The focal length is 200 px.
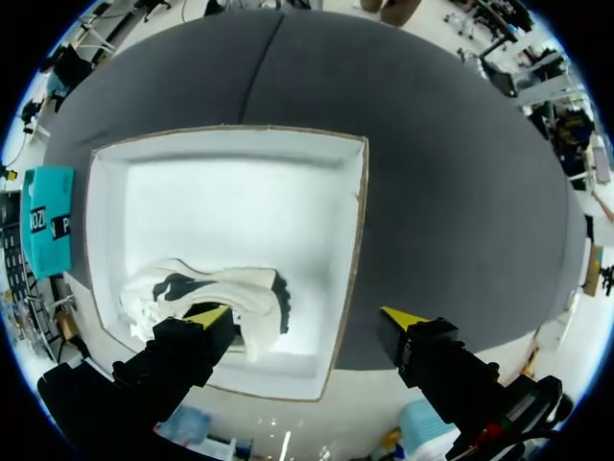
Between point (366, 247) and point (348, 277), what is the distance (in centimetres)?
11.2

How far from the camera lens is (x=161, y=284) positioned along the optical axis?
0.22 m

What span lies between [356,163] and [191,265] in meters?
0.26

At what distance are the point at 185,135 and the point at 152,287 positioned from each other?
0.20 m

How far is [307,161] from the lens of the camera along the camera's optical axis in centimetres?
25.2

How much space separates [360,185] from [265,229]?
0.15m

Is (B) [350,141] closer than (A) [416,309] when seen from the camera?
Yes

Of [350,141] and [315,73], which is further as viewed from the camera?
[315,73]

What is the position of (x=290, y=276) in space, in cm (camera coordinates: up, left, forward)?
(-5.4, 2.3, 26.7)

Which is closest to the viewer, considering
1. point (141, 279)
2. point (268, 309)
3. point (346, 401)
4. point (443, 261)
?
point (268, 309)

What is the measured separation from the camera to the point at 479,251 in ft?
0.90

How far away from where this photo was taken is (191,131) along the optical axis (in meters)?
0.15

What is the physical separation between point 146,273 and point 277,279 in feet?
0.67

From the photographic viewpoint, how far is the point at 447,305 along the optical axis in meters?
0.28

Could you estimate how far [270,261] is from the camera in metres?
0.27

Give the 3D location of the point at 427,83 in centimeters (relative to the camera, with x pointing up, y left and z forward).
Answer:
(27.8, -21.8, 24.1)

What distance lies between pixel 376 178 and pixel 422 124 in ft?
0.44

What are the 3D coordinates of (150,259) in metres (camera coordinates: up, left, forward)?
(-0.040, 0.265, 0.264)

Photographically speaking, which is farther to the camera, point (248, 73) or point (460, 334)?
point (460, 334)

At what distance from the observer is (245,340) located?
6.73 inches

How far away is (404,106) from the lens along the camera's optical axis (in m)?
0.25

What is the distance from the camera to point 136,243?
0.858 feet

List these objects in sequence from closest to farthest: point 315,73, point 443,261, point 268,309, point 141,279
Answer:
point 268,309 → point 141,279 → point 315,73 → point 443,261
